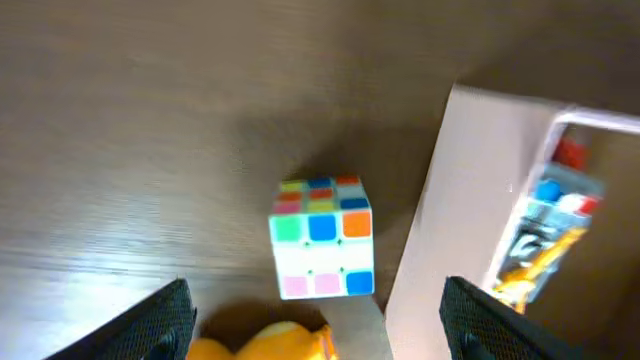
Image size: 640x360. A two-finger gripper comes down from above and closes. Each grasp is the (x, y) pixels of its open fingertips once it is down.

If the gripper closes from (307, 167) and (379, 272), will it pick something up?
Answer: Yes

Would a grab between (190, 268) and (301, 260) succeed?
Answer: No

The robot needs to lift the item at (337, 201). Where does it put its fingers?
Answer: [[265, 236], [384, 224]]

